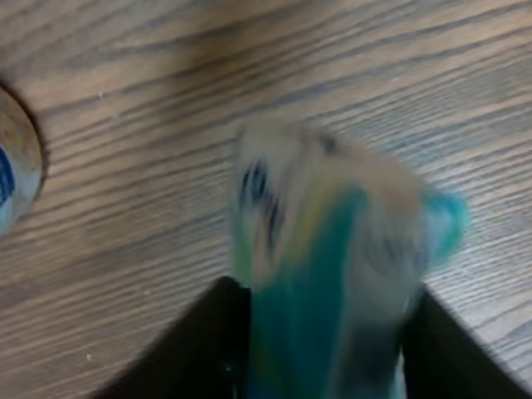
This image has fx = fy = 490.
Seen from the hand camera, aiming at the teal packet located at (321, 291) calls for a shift up.
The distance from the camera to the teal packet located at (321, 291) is 8.5 centimeters.
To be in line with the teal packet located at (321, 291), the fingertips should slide 0.1 centimeters to the right.
